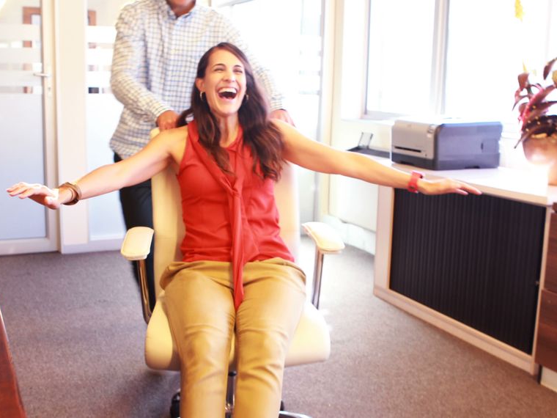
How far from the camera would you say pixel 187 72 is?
261 cm

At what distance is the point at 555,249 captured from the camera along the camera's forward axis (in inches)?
102

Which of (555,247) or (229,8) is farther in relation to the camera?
(229,8)

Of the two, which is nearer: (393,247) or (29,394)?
(29,394)

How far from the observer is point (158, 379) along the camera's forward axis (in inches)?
105

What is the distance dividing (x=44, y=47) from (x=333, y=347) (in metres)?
2.64

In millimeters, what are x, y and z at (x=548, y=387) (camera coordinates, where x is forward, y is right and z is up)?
(2693, 1008, -667)

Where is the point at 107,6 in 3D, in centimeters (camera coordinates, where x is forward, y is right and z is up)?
(444, -108, 128)

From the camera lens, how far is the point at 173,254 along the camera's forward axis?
2.17m

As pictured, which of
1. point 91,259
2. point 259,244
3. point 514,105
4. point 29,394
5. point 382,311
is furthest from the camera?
point 91,259

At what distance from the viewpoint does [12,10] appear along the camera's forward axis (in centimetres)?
424

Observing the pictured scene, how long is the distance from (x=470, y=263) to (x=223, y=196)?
145cm

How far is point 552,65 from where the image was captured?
112 inches

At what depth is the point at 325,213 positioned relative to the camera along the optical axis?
16.7ft

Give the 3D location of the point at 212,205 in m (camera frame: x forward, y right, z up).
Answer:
(2.08, -0.19, 0.01)

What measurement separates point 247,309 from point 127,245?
39 centimetres

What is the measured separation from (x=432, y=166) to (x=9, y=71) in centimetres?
263

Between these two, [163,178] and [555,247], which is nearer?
[163,178]

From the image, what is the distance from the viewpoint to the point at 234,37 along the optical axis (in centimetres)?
261

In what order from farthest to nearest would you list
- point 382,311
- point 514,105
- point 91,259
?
point 91,259, point 382,311, point 514,105

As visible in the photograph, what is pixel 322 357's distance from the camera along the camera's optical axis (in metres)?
1.89

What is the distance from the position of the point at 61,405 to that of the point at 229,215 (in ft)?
3.22

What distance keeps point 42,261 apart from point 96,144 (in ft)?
2.69
